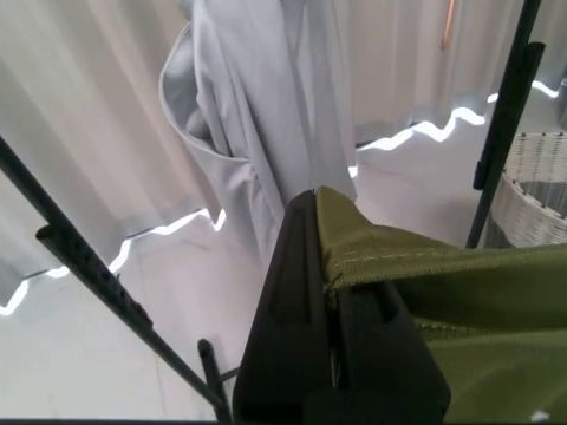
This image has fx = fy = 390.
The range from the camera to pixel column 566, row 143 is 0.90 meters.
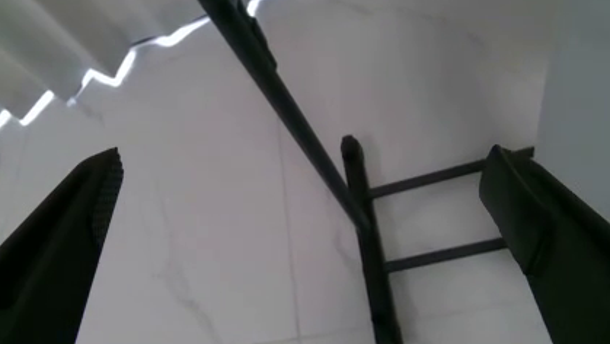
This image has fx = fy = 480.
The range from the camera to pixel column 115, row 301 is 0.98 meters.
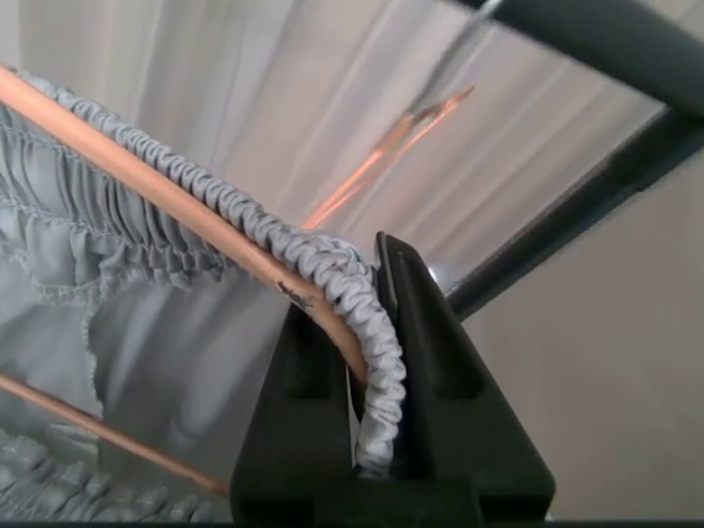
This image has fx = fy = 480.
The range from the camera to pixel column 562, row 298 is 1.36 meters.
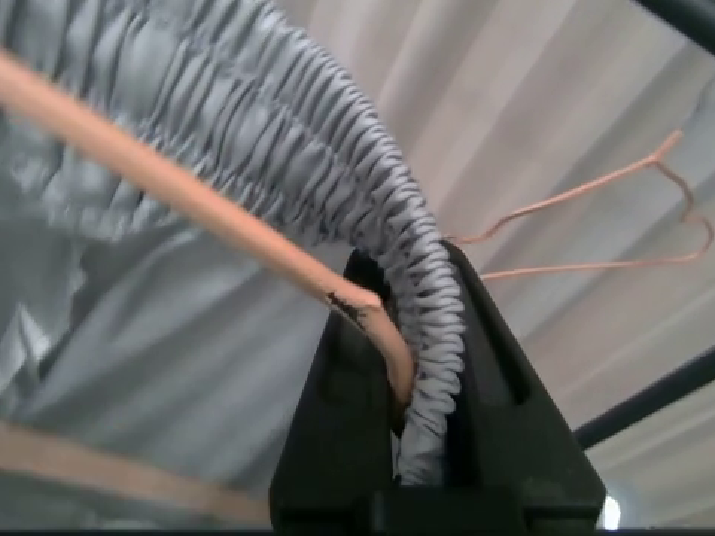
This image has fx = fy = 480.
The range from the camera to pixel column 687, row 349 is 1.07 meters.
